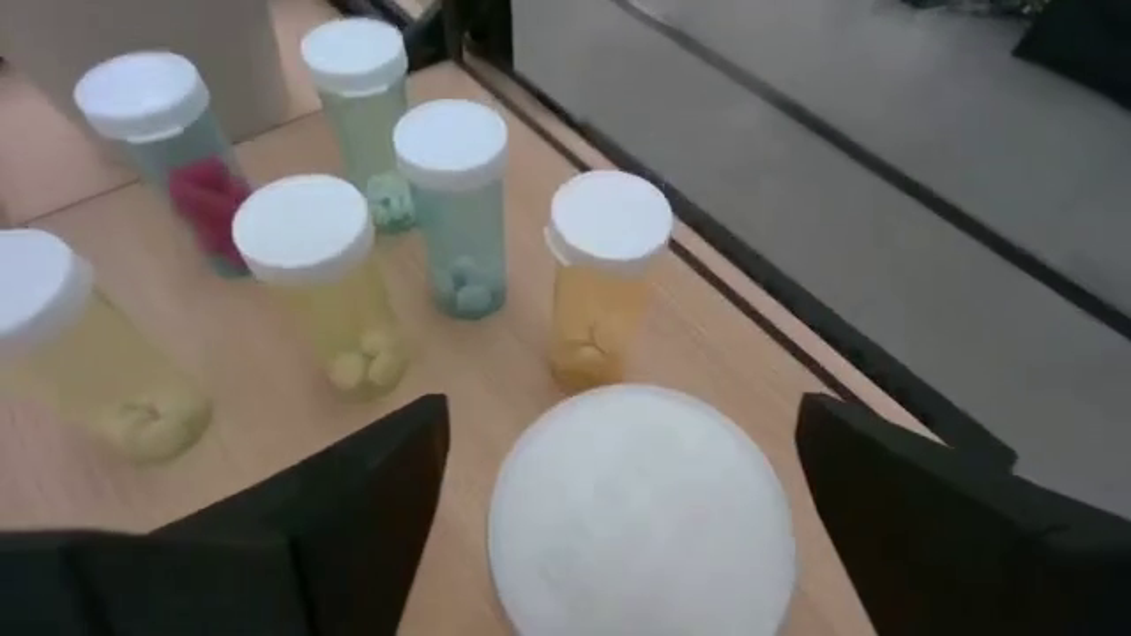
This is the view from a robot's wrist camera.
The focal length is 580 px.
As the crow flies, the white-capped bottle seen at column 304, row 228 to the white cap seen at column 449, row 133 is 40mm.
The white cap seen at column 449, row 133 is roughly 26mm across.
